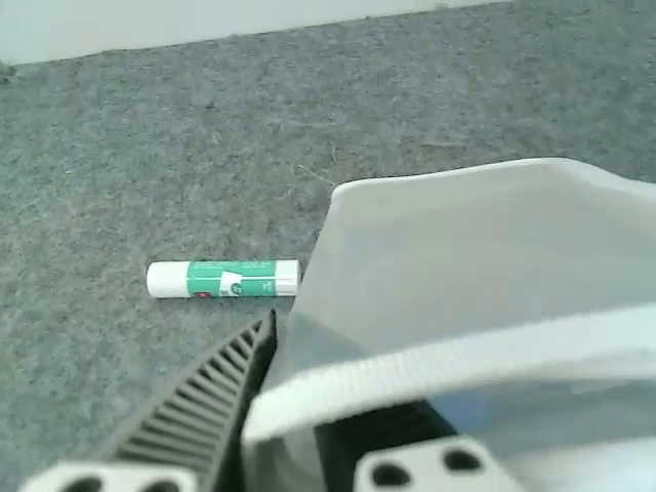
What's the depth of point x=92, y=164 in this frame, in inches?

11.4in

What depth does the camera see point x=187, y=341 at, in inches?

8.8in

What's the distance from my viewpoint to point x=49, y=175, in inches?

11.4in

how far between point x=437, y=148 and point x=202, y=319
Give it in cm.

16.3cm

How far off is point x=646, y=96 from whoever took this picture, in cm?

28.1cm

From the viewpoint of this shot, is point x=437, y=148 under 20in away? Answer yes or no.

yes

